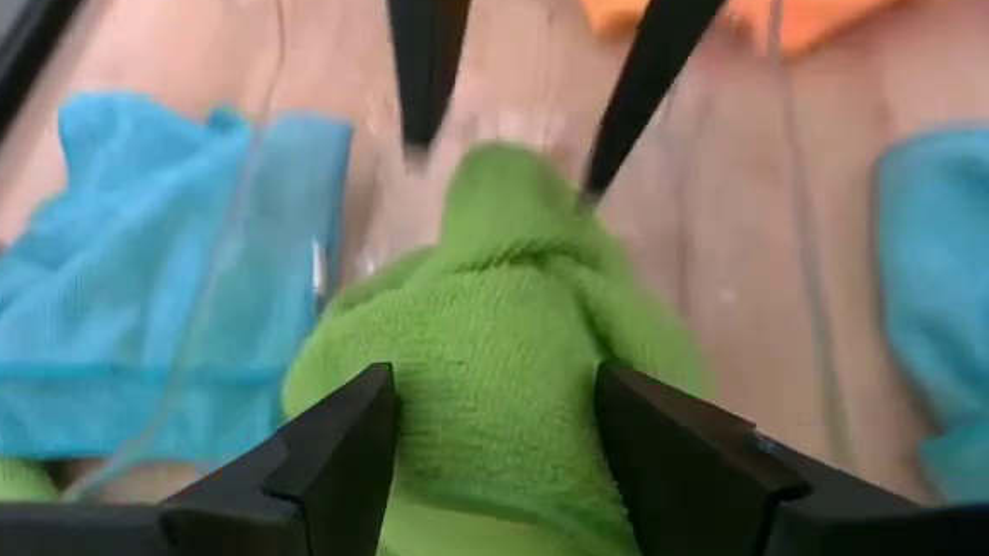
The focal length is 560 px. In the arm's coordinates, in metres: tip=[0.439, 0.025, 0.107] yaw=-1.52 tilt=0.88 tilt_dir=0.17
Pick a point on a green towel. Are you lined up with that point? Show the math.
Green towel: pixel (491, 331)
Spot straight below the gripper: (497, 397)
Offset right in the image ≈ 0.000 m
Offset up in the image ≈ 0.012 m
Image right, in the arm's axes = (cos(yaw), sin(yaw)) = (cos(-1.52), sin(-1.52)) = (0.051, -0.999)
Image up, in the arm's axes = (-sin(yaw), cos(yaw)) = (0.999, 0.051)
Move = offset right · image right + offset up · image up = 0.000 · (0.051, -0.999) + 0.012 · (0.999, 0.051) = (0.012, 0.001) m
Goal = tip + move = (0.439, 0.025) + (0.012, 0.001) = (0.451, 0.026) m
Distance to move = √(0.012² + 0.001²) = 0.012 m
Lined up (within 0.02 m)? 0.012 < 0.02, so yes
